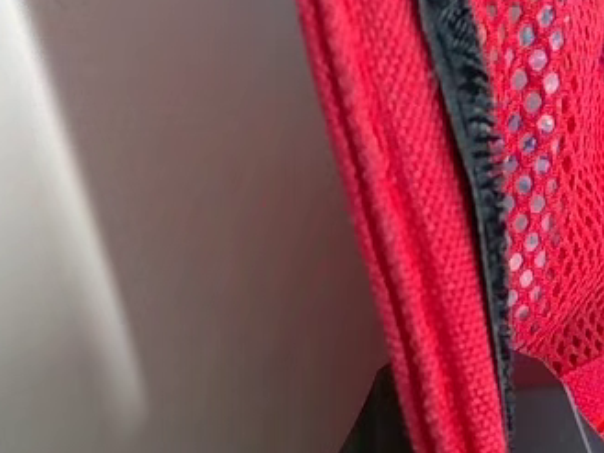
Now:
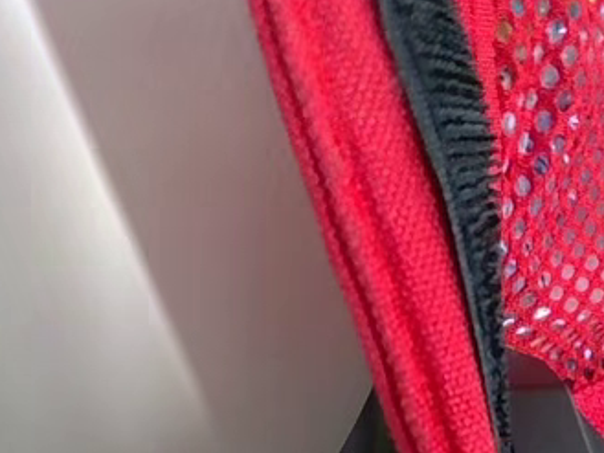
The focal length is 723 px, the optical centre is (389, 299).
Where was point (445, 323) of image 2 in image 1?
moved
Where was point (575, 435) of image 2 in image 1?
on the gripper
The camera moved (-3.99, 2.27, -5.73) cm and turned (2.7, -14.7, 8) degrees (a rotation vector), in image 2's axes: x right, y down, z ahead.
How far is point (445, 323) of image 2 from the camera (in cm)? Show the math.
In image 1: it moved, so can't triangulate
Depth ≈ 6.0 cm
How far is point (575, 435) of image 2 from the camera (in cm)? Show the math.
In image 1: it moves with the camera, so can't triangulate
Depth ≈ 6.7 cm
